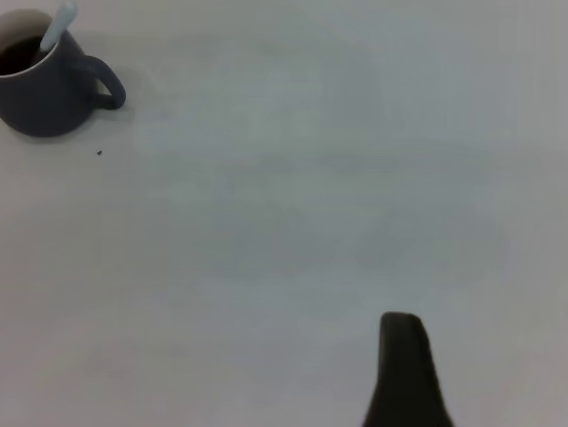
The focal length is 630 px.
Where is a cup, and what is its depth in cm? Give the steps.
Location: (37, 87)
Edge pixels: (0, 117), (75, 43)
Apparent size = √((75 - 0)² + (117 - 43)²) = 105 px
Physical size ≈ 9.6 cm
Distance from the camera = focal length × physical size / apparent size = 630 × 9.6 / 105 = 57.6 cm
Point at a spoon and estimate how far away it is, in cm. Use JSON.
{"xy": [59, 26], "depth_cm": 53.1}
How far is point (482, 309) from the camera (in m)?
0.494
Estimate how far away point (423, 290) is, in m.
0.504
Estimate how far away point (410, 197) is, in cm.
54.6
